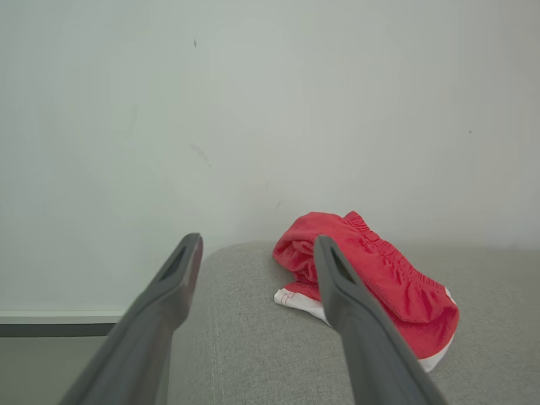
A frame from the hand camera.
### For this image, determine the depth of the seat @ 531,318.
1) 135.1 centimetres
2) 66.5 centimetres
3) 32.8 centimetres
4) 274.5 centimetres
3

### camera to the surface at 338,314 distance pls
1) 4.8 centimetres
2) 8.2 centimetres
2

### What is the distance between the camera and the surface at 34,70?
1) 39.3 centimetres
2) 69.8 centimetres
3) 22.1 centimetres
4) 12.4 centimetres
1

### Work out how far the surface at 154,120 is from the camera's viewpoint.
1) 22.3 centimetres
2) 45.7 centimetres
2

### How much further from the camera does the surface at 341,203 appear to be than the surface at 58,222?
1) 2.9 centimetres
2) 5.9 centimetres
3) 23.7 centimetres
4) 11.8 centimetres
4

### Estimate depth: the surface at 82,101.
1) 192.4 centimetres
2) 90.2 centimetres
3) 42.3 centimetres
3

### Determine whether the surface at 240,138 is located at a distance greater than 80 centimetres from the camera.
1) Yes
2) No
2

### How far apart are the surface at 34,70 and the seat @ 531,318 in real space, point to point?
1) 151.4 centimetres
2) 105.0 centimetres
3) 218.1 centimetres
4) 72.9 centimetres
4

